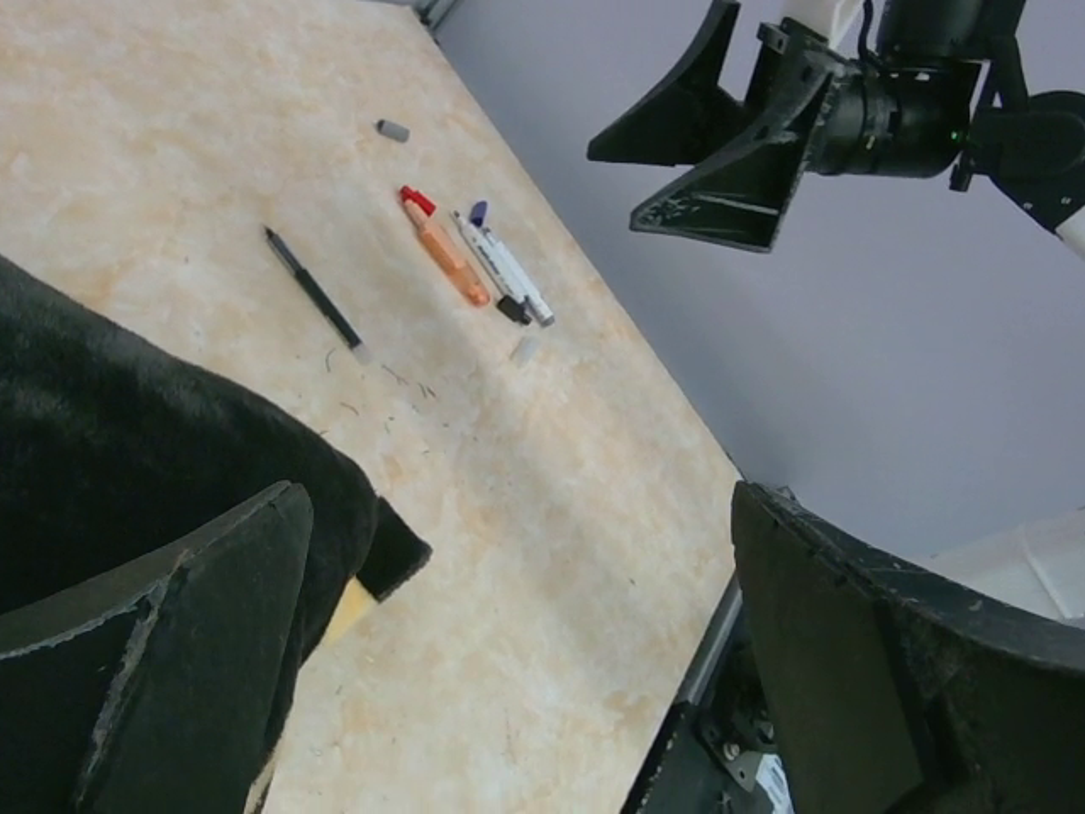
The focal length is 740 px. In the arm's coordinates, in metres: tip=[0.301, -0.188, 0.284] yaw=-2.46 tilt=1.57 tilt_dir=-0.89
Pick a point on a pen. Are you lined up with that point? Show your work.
Pen: pixel (328, 309)
Going straight down, the gripper lands at: (134, 769)
Error right in the image ~ 0.030 m
Error up in the image ~ 0.302 m
Image right, in the arm's axes = (cos(yaw), sin(yaw)) = (cos(-2.46), sin(-2.46)) = (-0.777, -0.630)
Image up, in the arm's axes = (-sin(yaw), cos(yaw)) = (0.630, -0.777)
Move = error right * image right + error up * image up = 0.030 * (-0.777, -0.630) + 0.302 * (0.630, -0.777) = (0.167, -0.254) m
New position = tip + move = (0.301, -0.188) + (0.167, -0.254) = (0.468, -0.442) m
Length of the move = sqrt(0.167**2 + (-0.254)**2) = 0.304 m
Lined up (within 0.02 m)? 0.304 >= 0.02, so no
